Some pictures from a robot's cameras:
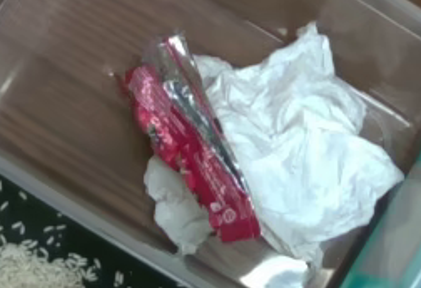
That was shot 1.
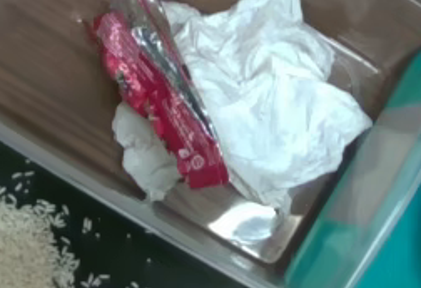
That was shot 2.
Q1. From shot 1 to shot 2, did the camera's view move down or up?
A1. down

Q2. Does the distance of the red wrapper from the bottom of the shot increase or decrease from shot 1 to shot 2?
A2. increase

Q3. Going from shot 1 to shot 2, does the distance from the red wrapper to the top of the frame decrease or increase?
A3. decrease

